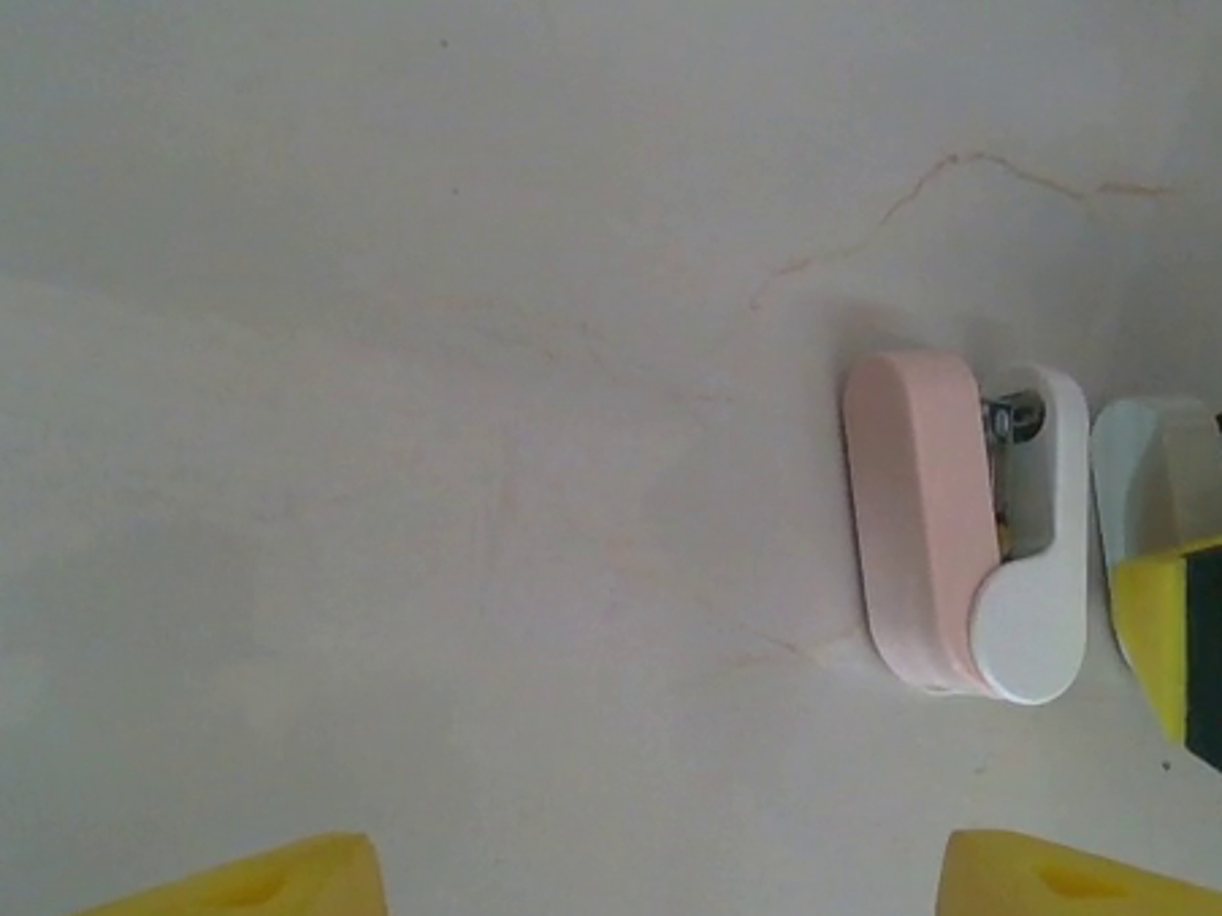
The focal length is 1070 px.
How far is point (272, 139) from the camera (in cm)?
16.9
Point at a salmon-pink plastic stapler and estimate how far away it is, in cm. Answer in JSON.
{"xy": [971, 475], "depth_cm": 19.0}
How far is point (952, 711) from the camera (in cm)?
21.4
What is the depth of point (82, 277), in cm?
15.6
